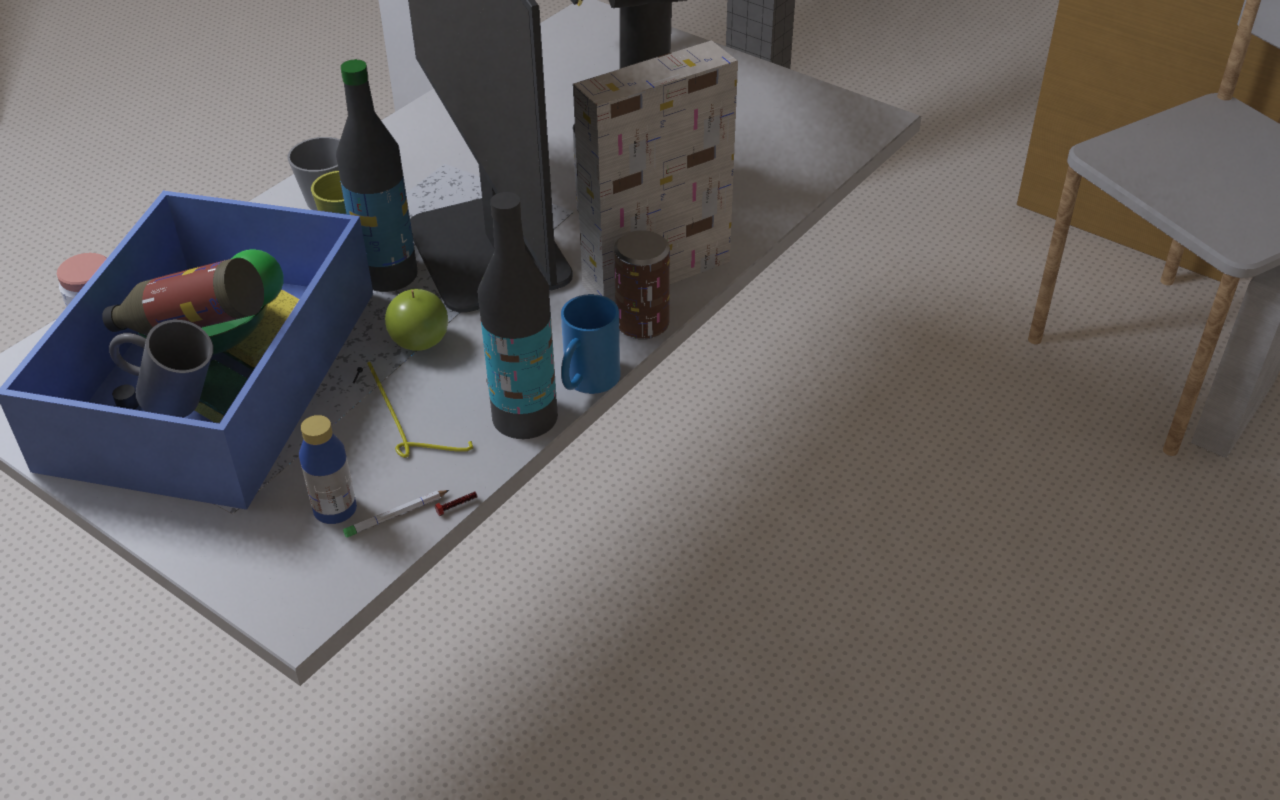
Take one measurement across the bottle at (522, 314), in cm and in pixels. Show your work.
Real size ≈ 7.3 cm
Opposite edges: (481, 318), (550, 312)
Apparent size = √((550 − 481)² + (318 − 312)²) = 69 px
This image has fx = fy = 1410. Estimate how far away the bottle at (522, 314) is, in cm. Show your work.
Distance = focal length × real size ÷ apparent size = 1410 × 7.3 ÷ 69 = 149.2 cm
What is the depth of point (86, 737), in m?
2.249
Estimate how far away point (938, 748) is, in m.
2.218
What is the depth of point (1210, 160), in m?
2.596
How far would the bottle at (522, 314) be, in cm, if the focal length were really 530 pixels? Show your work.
Distance = focal length × real size ÷ apparent size = 530 × 7.3 ÷ 69 = 56.1 cm
